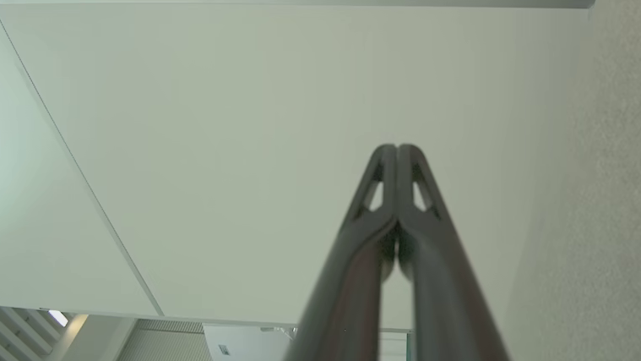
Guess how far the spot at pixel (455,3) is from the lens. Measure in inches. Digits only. 23.5
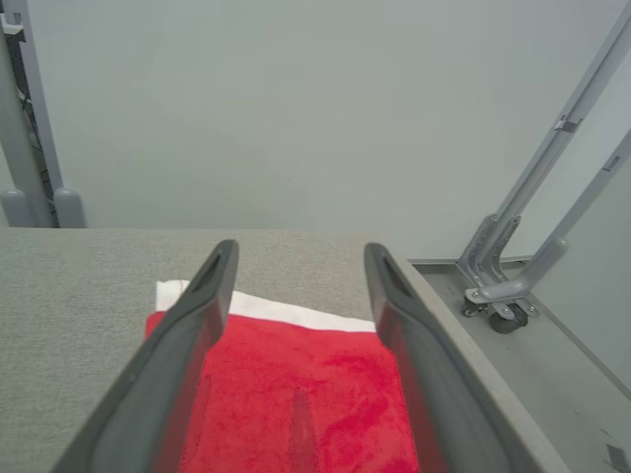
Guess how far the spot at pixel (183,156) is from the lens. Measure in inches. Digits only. 21.7
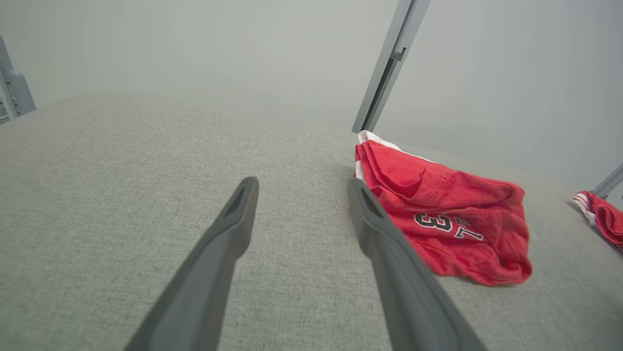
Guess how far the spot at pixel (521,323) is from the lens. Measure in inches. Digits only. 7.4
